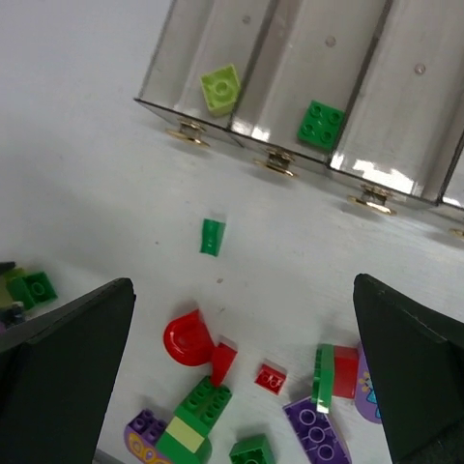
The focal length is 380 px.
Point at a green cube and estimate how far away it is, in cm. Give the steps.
Pixel: (32, 289)
Edge pixels: (26, 276), (36, 305)
Size in the image = sqrt((36 - 26)^2 + (305 - 276)^2) = 31 px
Real size ≈ 3.0 cm
Depth = focal length * real size / size in the image = 380 * 3.0 / 31 = 36.8 cm
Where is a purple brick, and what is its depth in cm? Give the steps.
Pixel: (319, 440)
Edge pixels: (300, 443), (333, 426)
Size in the image = sqrt((333 - 300)^2 + (443 - 426)^2) = 37 px
Real size ≈ 3.2 cm
Depth = focal length * real size / size in the image = 380 * 3.2 / 37 = 32.9 cm
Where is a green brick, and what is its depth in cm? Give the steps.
Pixel: (319, 130)
Edge pixels: (313, 145), (328, 107)
Size in the image = sqrt((328 - 313)^2 + (145 - 107)^2) = 41 px
Real size ≈ 3.4 cm
Depth = focal length * real size / size in the image = 380 * 3.4 / 41 = 31.5 cm
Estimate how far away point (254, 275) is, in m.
0.345
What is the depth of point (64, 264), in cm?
38.2
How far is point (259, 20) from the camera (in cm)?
34.1
